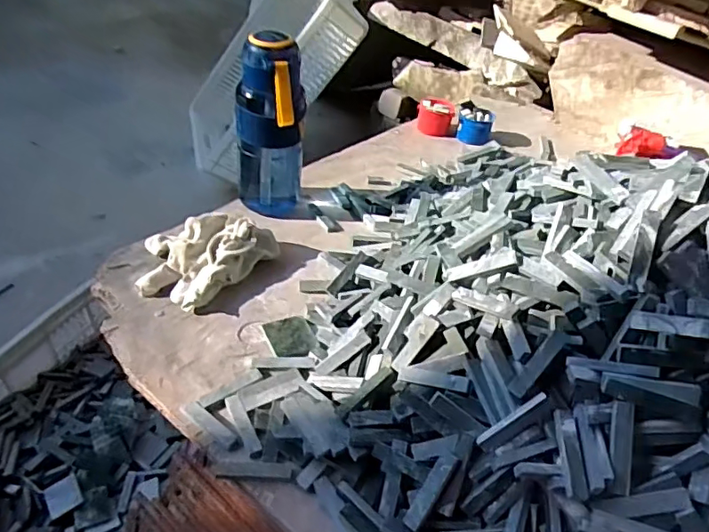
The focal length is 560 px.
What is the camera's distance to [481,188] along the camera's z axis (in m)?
0.63

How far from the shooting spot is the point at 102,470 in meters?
0.78

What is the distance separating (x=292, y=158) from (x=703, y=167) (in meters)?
0.43

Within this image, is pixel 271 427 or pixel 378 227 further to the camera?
pixel 378 227

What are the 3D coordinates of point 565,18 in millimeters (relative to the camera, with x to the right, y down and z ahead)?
(437, -513, 1153)

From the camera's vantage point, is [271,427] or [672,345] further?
[271,427]

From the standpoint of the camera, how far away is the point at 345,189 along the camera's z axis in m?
0.75

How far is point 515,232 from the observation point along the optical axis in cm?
53.8

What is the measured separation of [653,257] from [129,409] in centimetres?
74.5

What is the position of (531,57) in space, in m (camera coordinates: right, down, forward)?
(0.325, -0.383, 1.020)

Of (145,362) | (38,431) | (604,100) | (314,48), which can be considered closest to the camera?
(145,362)

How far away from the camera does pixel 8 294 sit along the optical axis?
958 millimetres

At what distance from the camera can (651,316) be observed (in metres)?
0.39

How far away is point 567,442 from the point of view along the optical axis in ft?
1.30

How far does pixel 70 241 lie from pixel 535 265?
3.225ft

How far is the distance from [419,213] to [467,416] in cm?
29.6

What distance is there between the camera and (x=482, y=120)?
0.91 metres

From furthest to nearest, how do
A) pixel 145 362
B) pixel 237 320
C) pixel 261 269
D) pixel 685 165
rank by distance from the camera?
pixel 261 269, pixel 237 320, pixel 145 362, pixel 685 165

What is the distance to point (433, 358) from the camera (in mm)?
482

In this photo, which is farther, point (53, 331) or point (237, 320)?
point (53, 331)

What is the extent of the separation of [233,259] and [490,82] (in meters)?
0.81

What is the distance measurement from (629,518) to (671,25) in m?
0.79

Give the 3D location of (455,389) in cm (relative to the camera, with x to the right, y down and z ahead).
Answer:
(8.1, 10.0, 44.9)
